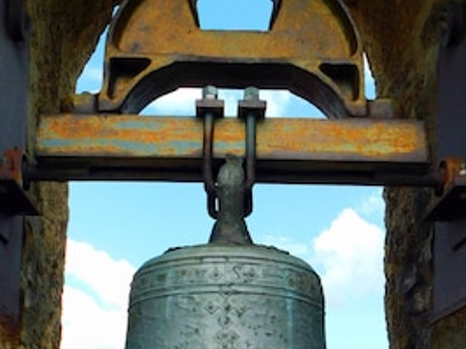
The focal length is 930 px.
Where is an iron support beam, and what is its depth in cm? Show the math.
Location: (274, 149)
Endpoints: (35, 146), (428, 153)
Size in the image = √((428 - 35)² + (153 - 146)²) = 393 px
Actual size ≈ 57.0 cm
Depth = focal length · actual size / size in the image = 930 · 57.0 / 393 = 134.9 cm
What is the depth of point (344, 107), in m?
1.407
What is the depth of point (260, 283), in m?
1.242
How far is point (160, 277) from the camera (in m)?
1.261
